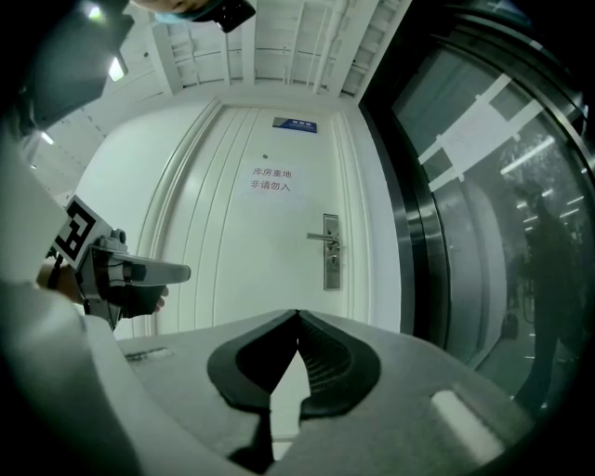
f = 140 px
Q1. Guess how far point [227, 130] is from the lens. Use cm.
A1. From the look of it, point [227, 130] is 64.8cm from the camera.

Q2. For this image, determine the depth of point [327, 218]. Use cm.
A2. Looking through the camera, point [327, 218] is about 60.8cm away.

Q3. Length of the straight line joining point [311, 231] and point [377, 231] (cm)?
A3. Measured in 3D, the distance from point [311, 231] to point [377, 231] is 31.3cm.

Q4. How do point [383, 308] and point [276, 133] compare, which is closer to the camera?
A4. Measured from the camera, the closer of point [383, 308] and point [276, 133] is point [383, 308].

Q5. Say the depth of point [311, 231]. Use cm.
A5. Relative to the camera, point [311, 231] sits at a depth of 58.9cm.

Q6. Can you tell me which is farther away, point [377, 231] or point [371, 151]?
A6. Between point [377, 231] and point [371, 151], the object deeper in the scene is point [371, 151].

